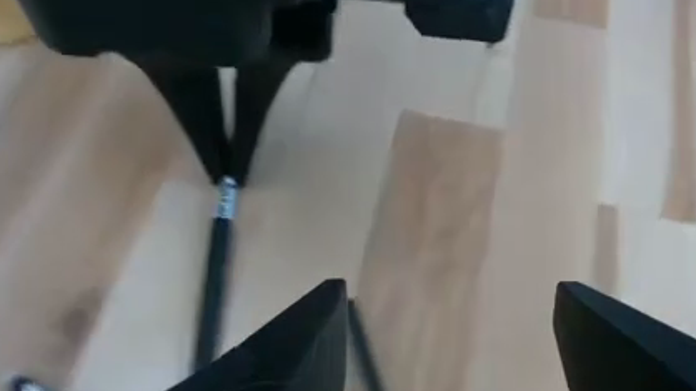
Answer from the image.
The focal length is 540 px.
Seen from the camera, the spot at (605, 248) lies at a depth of 21 cm.
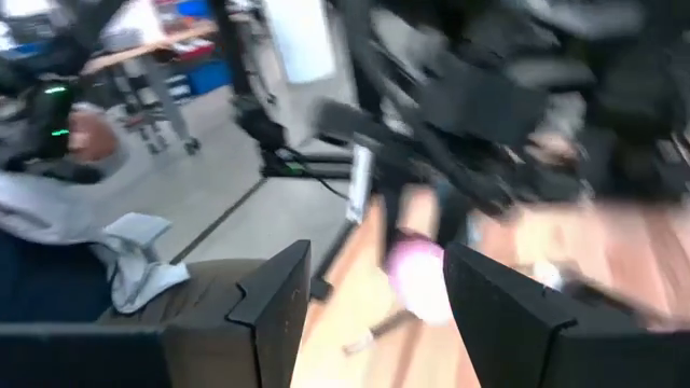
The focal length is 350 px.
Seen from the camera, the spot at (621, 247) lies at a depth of 41 cm.
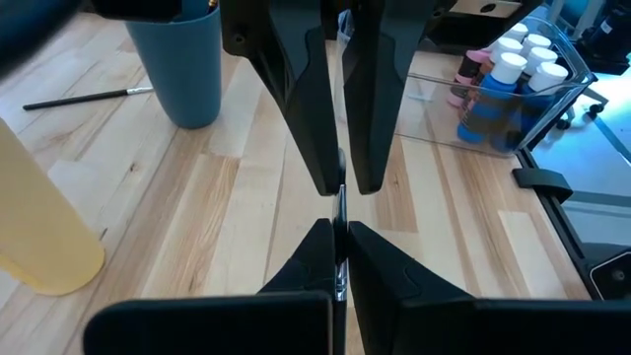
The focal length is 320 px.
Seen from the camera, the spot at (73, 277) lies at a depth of 22 cm.
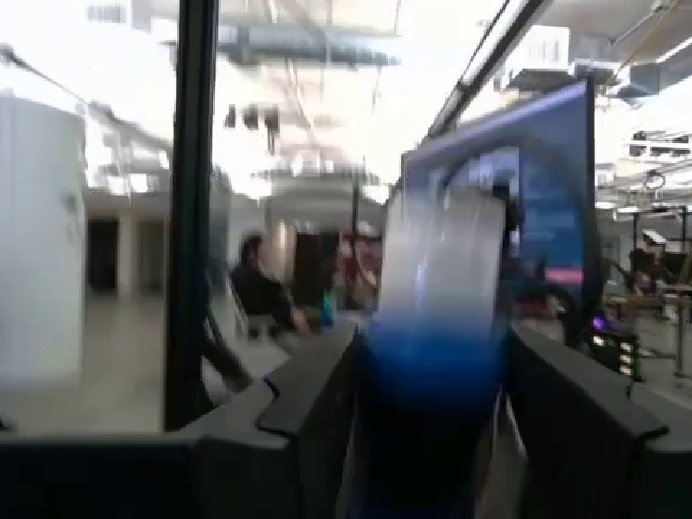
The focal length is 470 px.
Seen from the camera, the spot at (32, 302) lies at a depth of 356 cm.
